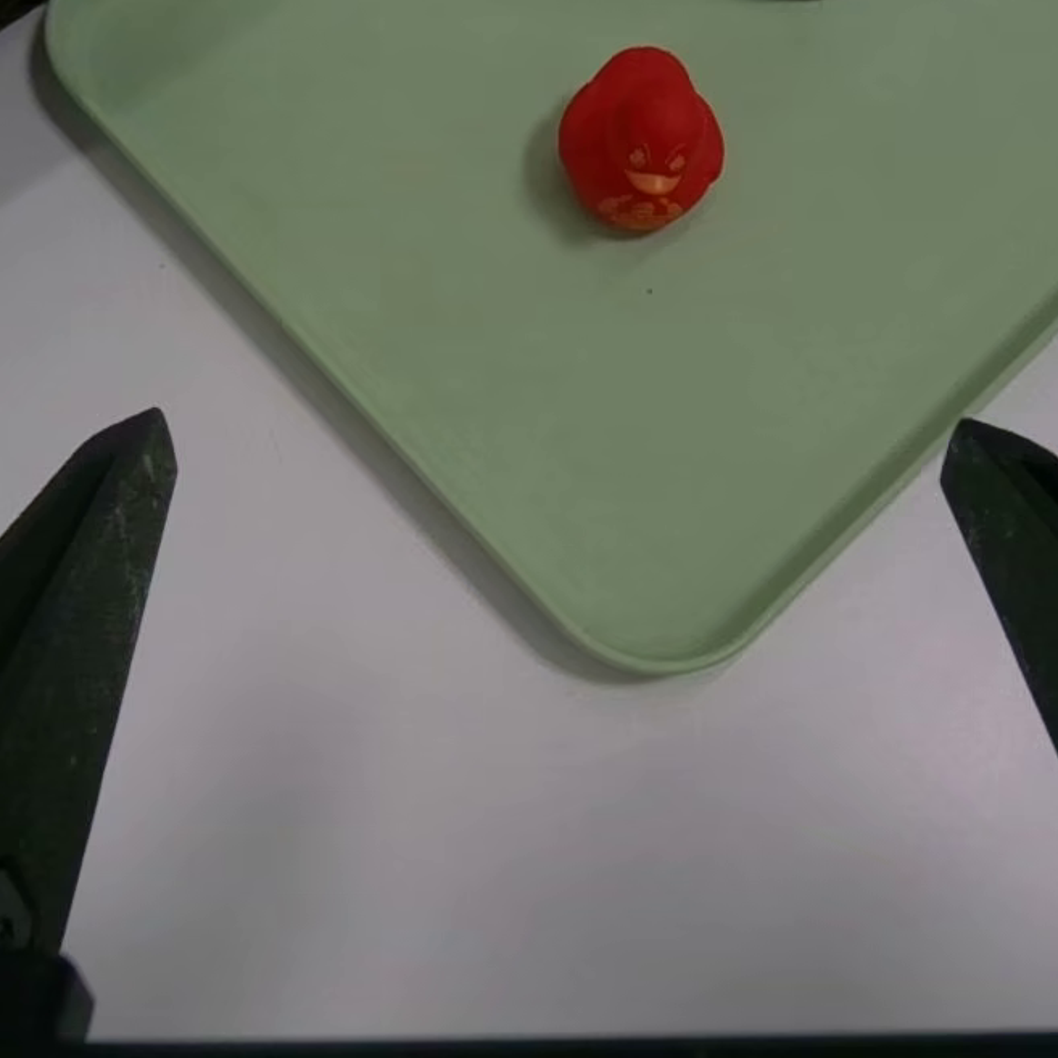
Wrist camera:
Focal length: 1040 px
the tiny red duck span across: 4.1cm
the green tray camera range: 28.7cm
